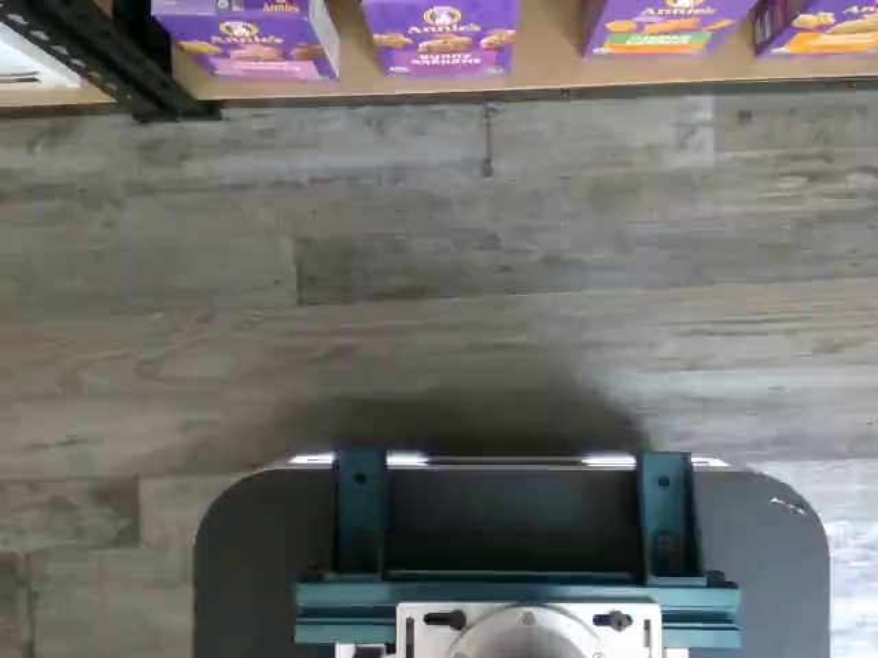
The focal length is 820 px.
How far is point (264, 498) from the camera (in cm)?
65.3
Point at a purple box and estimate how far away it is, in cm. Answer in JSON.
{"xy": [421, 37], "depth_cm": 80.0}
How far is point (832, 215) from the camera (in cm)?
97.9
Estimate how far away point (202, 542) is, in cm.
65.5
